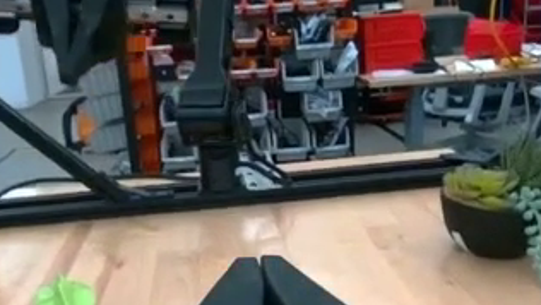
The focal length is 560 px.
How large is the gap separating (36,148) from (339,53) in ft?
5.82

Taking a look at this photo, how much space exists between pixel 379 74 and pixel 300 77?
335 millimetres

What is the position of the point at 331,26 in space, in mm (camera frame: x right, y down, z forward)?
(232, -496, 2273)

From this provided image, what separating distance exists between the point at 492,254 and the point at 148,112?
6.890 feet

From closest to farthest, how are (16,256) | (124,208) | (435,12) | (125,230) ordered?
(16,256) < (125,230) < (124,208) < (435,12)

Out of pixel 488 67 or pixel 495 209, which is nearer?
pixel 495 209

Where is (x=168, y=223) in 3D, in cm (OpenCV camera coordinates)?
(-13.1, 9.1, 69.3)

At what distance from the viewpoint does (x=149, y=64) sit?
7.939 feet

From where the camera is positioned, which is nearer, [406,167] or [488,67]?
[406,167]

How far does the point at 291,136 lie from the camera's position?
2482 millimetres

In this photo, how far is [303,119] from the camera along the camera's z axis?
7.942 feet

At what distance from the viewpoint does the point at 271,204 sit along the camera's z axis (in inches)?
28.94

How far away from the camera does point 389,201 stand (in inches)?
28.46

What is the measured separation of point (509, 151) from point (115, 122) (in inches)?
90.14

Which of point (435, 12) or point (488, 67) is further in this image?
point (435, 12)

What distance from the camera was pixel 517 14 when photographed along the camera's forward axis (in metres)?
4.12

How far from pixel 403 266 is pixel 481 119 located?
9.885 ft

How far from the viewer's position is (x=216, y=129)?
2.365 ft

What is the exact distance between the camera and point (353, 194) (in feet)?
2.47

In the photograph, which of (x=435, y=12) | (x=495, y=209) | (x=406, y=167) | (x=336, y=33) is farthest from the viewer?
(x=435, y=12)

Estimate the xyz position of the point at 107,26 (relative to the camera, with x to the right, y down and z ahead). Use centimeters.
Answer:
(-12.8, -9.8, 42.5)

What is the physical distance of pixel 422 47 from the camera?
2507 millimetres

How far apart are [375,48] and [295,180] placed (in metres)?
1.76
